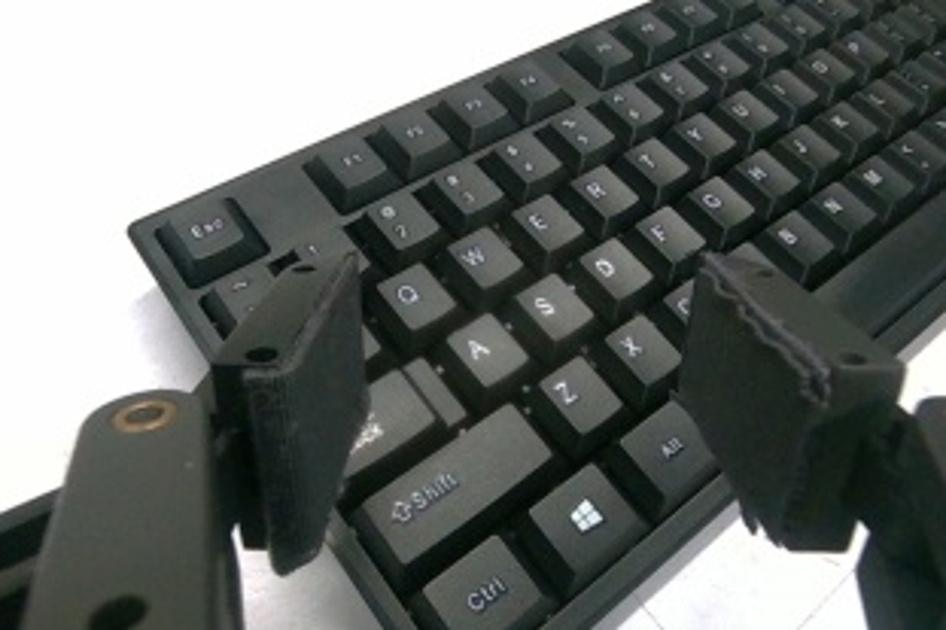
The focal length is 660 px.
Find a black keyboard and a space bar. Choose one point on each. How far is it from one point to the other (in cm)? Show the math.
Black keyboard: pixel (853, 141), depth ≈ 18.2 cm
Space bar: pixel (923, 251), depth ≈ 16.7 cm
Difference across the image ≈ 3.4 cm
Depth difference = 18.2 − 16.7 = 1.5 cm
Distance = √(difference across the image² + depth difference²) = √(3.4² + 1.5²) = 3.7 cm
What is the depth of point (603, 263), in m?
0.153
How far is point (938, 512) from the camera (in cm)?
6.3
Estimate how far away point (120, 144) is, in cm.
18.1
